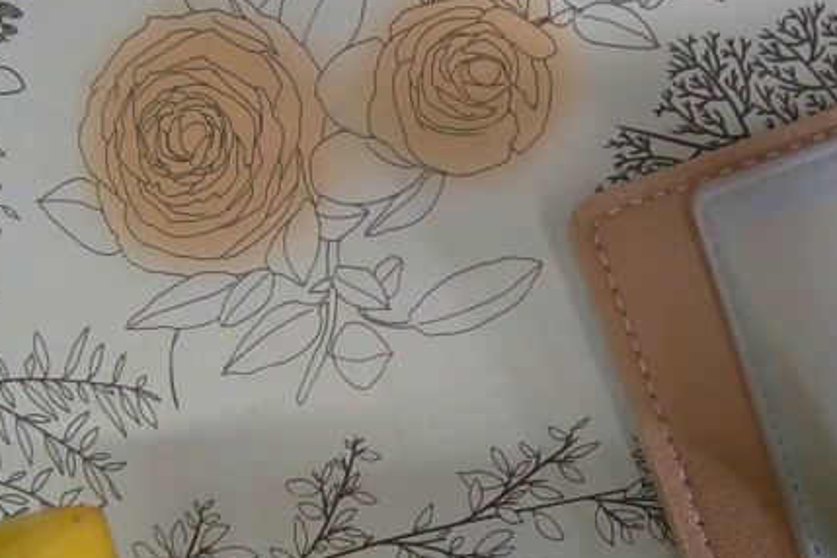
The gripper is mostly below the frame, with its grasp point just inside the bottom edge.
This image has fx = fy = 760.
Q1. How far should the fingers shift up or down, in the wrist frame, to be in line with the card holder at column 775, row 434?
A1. 6 millimeters up.

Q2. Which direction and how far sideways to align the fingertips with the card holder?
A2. 38 millimeters to the right.

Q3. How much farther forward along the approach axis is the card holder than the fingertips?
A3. Roughly 12 millimeters.

